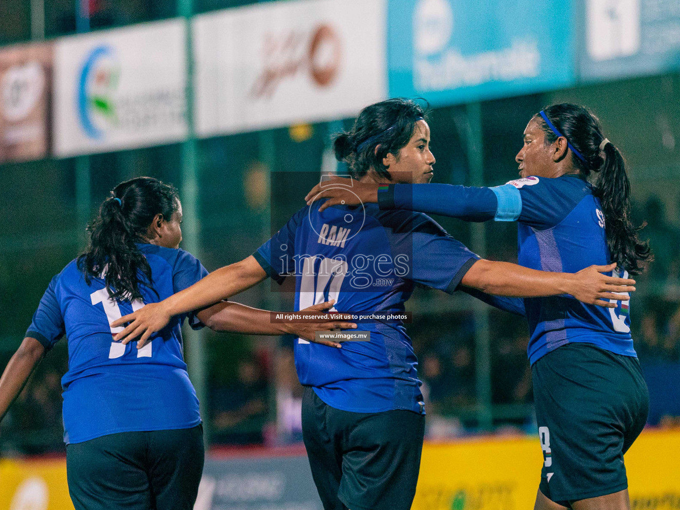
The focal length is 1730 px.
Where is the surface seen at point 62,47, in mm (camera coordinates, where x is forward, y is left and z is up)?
(31194, 4991, 3736)

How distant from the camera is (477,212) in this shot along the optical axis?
691 cm

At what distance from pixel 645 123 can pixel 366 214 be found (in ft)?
61.7

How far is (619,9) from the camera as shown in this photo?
21875 millimetres

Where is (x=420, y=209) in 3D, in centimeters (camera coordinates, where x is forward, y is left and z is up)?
(690, -32, 18)

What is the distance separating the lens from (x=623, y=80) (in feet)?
81.6

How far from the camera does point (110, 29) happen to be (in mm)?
30428

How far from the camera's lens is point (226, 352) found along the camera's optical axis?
31.8 m

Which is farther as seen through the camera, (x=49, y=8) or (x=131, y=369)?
(x=49, y=8)

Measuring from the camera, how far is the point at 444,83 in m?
25.1

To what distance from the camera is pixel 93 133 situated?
31036 mm

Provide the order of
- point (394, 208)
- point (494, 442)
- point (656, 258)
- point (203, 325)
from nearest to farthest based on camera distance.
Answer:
point (394, 208), point (203, 325), point (494, 442), point (656, 258)

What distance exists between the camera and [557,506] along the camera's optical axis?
733cm

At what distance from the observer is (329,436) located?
7046mm

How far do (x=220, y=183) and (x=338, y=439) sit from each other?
30049mm

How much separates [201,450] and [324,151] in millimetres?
22153

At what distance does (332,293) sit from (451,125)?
19.6 m

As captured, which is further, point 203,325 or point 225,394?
point 225,394

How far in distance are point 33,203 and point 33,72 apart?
811 cm

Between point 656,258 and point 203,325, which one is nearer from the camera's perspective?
point 203,325

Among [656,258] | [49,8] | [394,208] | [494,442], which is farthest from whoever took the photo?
[49,8]

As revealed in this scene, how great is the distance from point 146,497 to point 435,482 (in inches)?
254

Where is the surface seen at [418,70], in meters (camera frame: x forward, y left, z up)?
(25.39, -1.16, 2.70)
